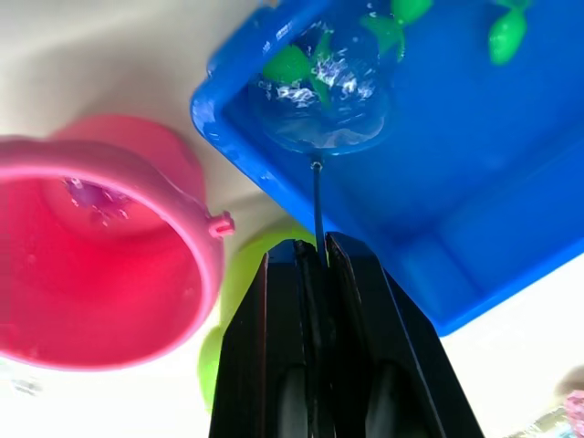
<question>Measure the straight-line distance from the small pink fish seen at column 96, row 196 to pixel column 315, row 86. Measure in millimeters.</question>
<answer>129 millimeters</answer>
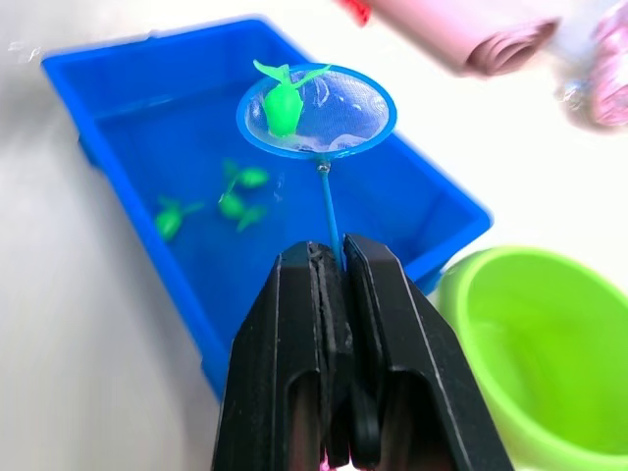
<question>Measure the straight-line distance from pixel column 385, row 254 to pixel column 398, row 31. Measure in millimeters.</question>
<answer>589 millimeters</answer>
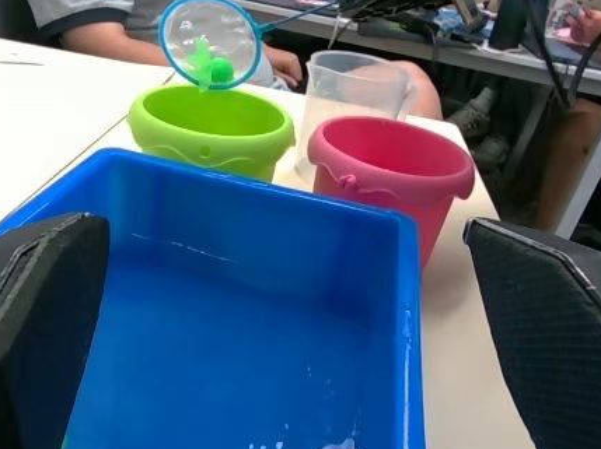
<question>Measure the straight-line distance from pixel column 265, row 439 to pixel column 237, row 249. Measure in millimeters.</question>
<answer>128 millimeters</answer>
